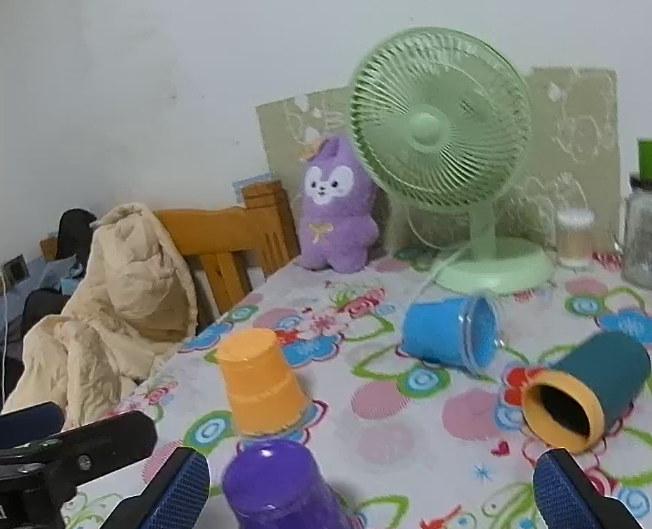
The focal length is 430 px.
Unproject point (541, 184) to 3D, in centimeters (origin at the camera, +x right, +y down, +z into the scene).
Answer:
(32.2, -13.3, 59.2)

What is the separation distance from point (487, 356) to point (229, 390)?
0.241 metres

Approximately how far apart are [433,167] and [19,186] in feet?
4.857

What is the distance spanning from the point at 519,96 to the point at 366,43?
1.096ft

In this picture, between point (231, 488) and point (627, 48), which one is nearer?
point (231, 488)

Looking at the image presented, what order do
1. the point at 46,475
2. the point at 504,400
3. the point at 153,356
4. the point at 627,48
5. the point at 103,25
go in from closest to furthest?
the point at 46,475, the point at 504,400, the point at 627,48, the point at 153,356, the point at 103,25

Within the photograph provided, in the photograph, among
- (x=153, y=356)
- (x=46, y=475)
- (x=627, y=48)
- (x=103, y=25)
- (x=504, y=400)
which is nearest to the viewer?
(x=46, y=475)

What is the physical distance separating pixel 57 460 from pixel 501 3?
0.695 m

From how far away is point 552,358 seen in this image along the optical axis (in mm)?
363

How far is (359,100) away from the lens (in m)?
0.484

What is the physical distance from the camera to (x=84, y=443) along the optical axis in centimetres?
12.0

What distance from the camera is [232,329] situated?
0.572 m

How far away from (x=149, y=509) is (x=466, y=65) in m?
0.454

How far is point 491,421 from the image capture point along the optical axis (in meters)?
0.308

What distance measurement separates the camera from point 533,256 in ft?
1.785

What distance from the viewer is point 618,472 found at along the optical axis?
221 mm

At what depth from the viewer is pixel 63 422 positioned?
206 millimetres

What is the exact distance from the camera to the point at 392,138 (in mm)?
471

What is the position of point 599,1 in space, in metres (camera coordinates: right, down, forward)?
(0.370, -0.405, 0.443)

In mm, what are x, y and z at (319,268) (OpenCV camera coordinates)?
(-11, 7, 709)

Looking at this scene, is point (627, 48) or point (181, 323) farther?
point (181, 323)

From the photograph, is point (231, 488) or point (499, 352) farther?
point (499, 352)

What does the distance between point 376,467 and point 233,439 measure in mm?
137
